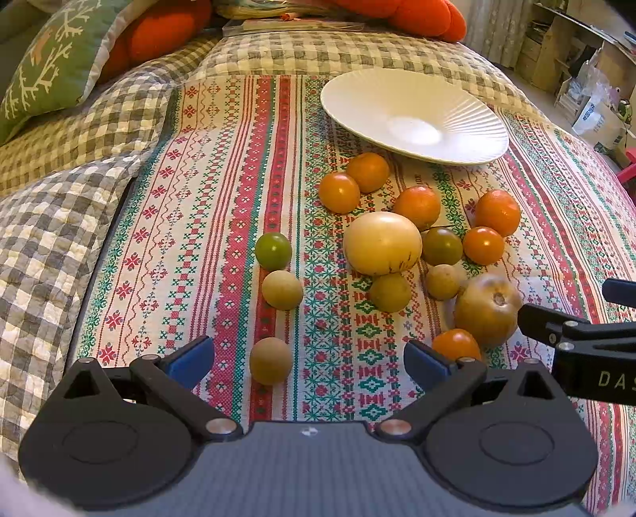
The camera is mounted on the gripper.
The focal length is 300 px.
(1) Does the brown fruit at [487, 306] come after or before the image centre in a left-to-right scan?
A. before B. after
Solution: B
(2) To push the white plate at [418, 115] aside, should the gripper travel along the right or left part of the frame?
A. right B. left
Solution: A
(3) If the brown fruit at [487, 306] is struck on the side facing away from the pale yellow fruit at [281, 289], which way does it get knocked from the camera's view, left or right?
A. right B. left
Solution: B
